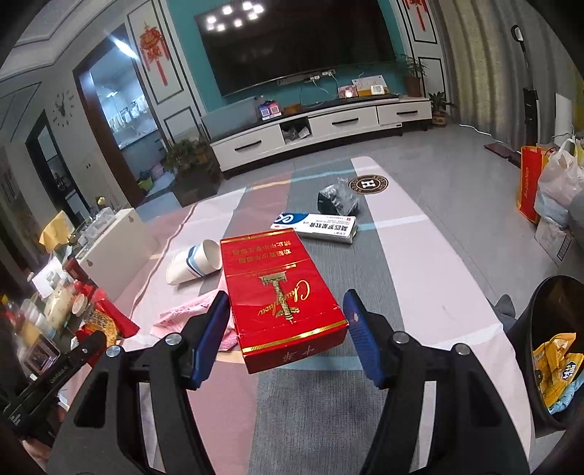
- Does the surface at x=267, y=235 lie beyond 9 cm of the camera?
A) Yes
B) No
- A)
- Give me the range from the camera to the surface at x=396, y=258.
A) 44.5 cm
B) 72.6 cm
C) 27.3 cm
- C)
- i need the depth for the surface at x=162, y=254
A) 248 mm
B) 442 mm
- B)
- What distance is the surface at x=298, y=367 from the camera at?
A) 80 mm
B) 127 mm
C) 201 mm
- C)
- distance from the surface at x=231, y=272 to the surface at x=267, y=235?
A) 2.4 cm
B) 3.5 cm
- B)
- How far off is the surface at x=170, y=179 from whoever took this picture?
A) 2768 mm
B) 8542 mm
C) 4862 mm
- A)
